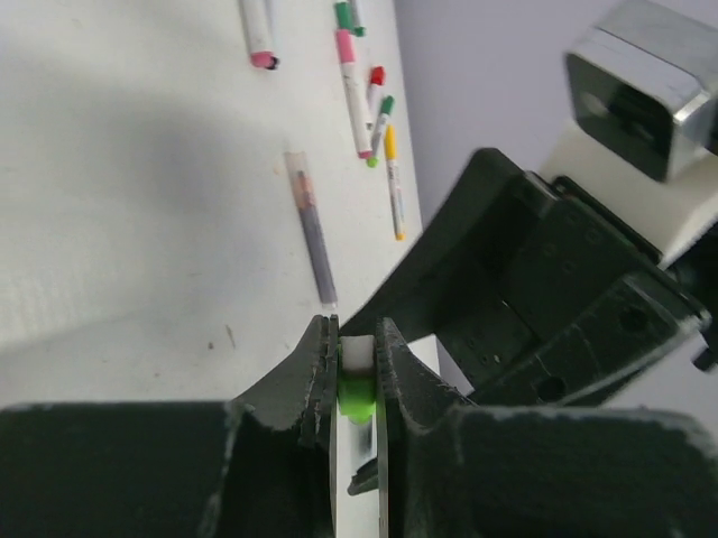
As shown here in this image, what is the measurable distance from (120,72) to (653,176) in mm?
209

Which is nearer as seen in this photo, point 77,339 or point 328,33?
point 77,339

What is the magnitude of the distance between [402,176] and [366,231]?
7.25 inches

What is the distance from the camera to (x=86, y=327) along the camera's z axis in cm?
15.7

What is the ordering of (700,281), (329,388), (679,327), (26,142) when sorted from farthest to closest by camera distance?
(700,281), (26,142), (679,327), (329,388)

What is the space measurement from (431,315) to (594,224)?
3.15 inches

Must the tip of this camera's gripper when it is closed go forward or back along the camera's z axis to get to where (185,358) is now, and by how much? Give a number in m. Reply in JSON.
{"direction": "forward", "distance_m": 0.051}

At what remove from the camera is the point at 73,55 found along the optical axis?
0.535 ft

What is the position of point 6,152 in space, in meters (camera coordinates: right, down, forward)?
(-0.112, -0.038, 0.138)

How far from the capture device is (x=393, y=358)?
0.102 metres

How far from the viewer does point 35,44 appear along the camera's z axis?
151mm

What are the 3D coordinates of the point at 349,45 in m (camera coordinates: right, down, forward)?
(-0.010, -0.220, 0.422)

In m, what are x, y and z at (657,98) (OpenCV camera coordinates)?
(0.079, -0.047, 0.115)

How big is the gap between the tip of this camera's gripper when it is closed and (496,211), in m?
0.069

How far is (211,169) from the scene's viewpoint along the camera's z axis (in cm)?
23.1

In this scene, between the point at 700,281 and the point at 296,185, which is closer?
the point at 700,281

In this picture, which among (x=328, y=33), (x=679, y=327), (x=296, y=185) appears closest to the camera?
(x=679, y=327)

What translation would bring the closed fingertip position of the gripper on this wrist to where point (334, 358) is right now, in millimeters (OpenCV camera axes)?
(-6, 2, -44)

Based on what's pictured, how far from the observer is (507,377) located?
149 millimetres

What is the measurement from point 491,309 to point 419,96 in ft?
1.940

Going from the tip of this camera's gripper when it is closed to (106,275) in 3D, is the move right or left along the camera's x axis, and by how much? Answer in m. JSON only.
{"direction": "left", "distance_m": 0.097}

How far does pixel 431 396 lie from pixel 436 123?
2.218 feet

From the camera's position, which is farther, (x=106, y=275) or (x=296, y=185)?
(x=296, y=185)

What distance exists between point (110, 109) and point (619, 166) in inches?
7.76

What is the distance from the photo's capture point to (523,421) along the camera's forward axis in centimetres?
3.3

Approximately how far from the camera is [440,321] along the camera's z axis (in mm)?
212

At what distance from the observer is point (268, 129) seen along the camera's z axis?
0.288 meters
